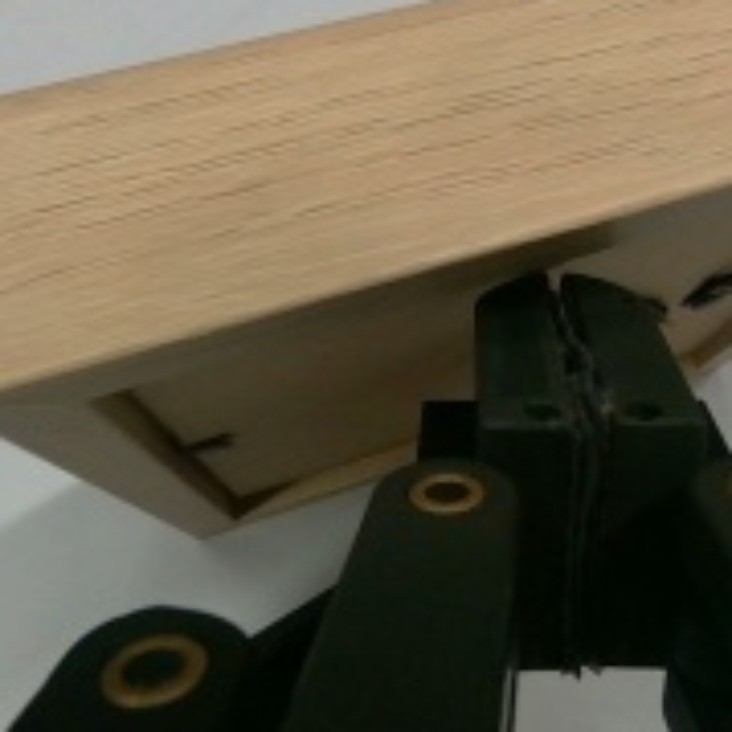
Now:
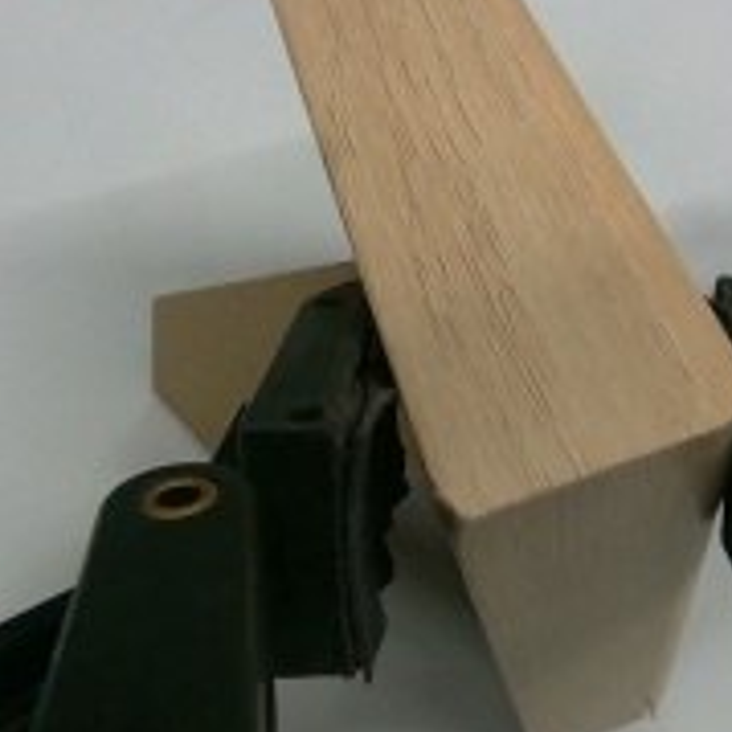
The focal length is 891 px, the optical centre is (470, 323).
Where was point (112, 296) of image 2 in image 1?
hidden
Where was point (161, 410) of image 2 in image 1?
hidden
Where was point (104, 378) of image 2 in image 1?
hidden
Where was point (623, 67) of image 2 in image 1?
out of view
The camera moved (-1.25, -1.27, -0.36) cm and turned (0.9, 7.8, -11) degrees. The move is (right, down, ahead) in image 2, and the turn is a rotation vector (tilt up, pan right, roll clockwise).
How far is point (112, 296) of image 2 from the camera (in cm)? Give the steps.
Same point in image 1: hidden, so can't triangulate
Estimated depth ≈ 21.4 cm
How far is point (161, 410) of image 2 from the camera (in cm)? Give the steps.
Same point in image 1: hidden, so can't triangulate
Estimated depth ≈ 19.7 cm
